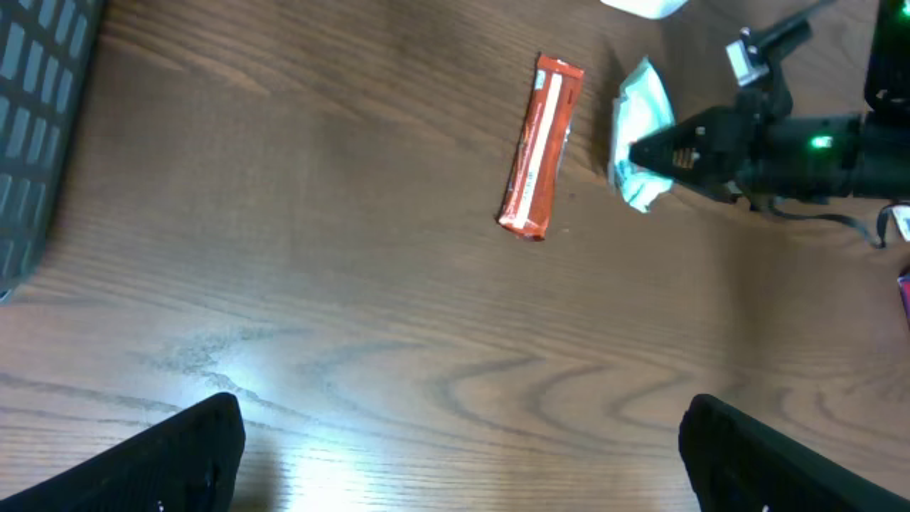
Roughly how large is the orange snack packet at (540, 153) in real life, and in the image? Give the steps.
True span ≈ 17.5 cm
Edge pixels: (520, 234), (563, 63)
Span in pixels = √((563 - 520)² + (234 - 63)²) = 176 px
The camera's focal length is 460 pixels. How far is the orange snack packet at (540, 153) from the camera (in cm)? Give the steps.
Depth = focal length · true span / span in pixels = 460 · 17.5 / 176 = 45.7 cm
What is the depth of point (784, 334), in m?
0.560
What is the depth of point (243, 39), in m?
0.368
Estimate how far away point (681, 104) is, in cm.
50.6
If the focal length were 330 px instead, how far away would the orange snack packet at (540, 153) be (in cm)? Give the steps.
Depth = focal length · true span / span in pixels = 330 · 17.5 / 176 = 32.8 cm
